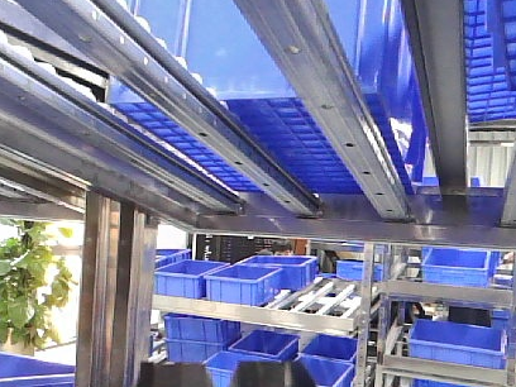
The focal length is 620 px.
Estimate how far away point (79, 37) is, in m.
0.449
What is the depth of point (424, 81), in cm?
55.8
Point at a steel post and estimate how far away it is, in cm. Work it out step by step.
Position in the image: (113, 296)
Endpoints: (79, 303), (149, 308)
Span in the image = √((149 - 79)² + (308 - 303)²) = 70 px
True span ≈ 11.5 cm
Distance = focal length · true span / span in the image = 620 · 11.5 / 70 = 101.9 cm
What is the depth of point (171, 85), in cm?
54.3
